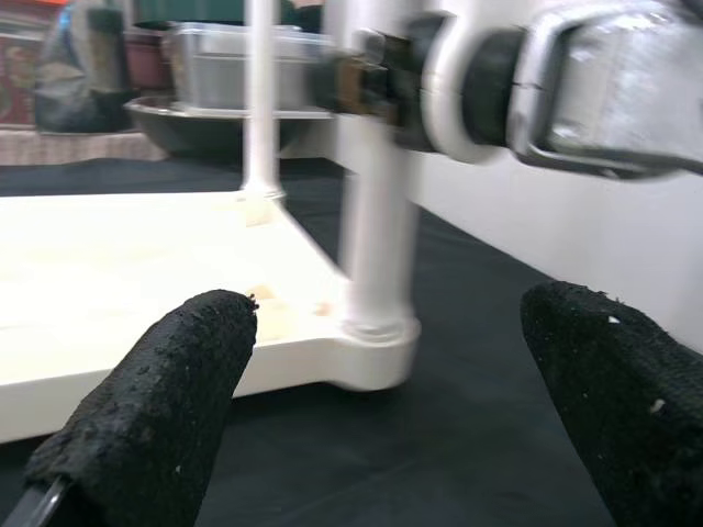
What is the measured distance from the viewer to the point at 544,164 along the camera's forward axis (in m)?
0.167

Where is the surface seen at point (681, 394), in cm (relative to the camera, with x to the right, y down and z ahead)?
(4.4, 1.7, 6.0)

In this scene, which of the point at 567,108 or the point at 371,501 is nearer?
the point at 567,108

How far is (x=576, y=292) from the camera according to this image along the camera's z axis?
0.288 ft

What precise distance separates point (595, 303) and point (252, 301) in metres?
0.072

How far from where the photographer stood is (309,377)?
272 millimetres

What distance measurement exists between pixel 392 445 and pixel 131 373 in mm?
198

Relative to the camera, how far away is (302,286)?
0.343 metres

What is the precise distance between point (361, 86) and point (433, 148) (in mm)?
43

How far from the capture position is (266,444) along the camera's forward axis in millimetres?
232

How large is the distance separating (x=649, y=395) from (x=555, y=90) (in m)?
0.126

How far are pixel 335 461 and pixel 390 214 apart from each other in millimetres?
132

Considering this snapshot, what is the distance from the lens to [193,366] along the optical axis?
0.071 metres

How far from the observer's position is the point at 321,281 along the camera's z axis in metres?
0.341

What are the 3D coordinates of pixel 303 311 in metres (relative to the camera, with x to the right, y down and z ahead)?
(-0.037, 0.031, 0.310)

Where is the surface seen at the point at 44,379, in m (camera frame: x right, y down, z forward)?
(-0.153, 0.055, 0.215)

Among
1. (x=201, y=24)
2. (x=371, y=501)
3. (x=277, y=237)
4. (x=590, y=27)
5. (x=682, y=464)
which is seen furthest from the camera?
(x=201, y=24)

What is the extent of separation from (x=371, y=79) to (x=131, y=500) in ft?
0.611

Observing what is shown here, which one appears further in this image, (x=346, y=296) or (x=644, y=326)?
(x=346, y=296)

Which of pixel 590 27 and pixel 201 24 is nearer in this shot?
pixel 590 27

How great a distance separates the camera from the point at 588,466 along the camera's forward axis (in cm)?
7.9

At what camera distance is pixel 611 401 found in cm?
7.1

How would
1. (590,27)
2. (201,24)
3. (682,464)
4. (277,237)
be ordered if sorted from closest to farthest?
(682,464) < (590,27) < (277,237) < (201,24)
